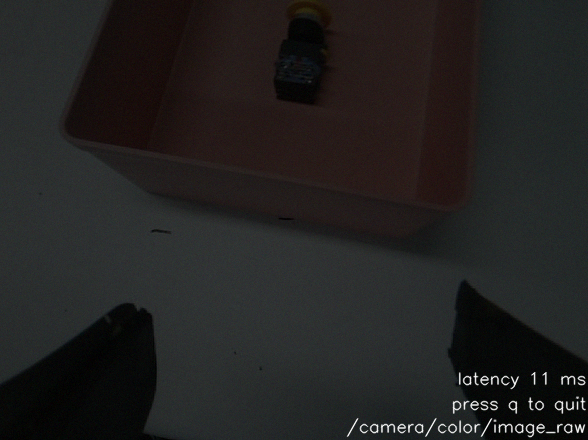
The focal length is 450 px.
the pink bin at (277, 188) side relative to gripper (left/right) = Left
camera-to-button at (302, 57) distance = 36.1cm
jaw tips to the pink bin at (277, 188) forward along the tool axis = 16.1cm
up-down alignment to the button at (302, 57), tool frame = Up by 5.8cm
